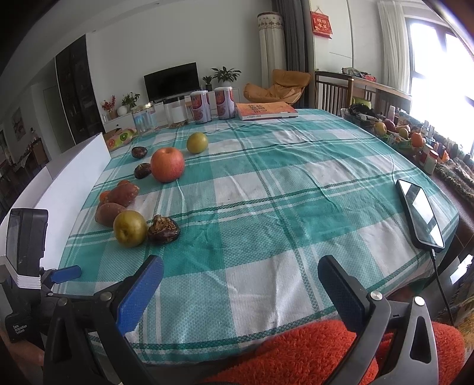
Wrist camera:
### Pick the nearer of the small yellow-green fruit and the teal-and-white checked tablecloth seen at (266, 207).
The teal-and-white checked tablecloth.

### What does the small yellow-green fruit measure across?
4.9 cm.

